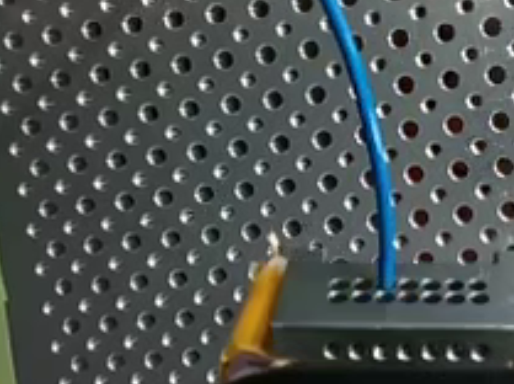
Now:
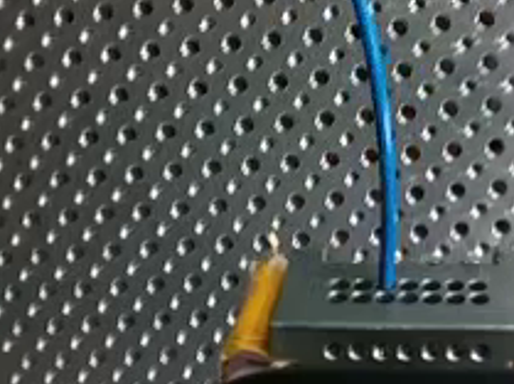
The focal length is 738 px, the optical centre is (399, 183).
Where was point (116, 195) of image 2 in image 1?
[145, 220]
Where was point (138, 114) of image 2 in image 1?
[168, 134]
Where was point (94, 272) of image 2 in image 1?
[121, 301]
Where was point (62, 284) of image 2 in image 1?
[88, 315]
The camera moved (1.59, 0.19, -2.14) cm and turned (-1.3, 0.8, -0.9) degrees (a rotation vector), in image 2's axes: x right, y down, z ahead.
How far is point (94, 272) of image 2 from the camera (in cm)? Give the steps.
In image 1: (121, 301)
Lens distortion: small
Without the rotation = (121, 301) rotated by (1.3, -0.8, 0.9) degrees = (108, 280)
Parallax in x = 108 - 94 = 14 px
Pixels from centre = 108 - 399 = -291 px
Depth = (focal length * move right - pixels from centre * move ahead) / parallax = (738 * 1.59 - (-291) * (-2.14)) / 14 = (1173.42 - 622.74) / 14 = 550.68 / 14 = 39.3 cm
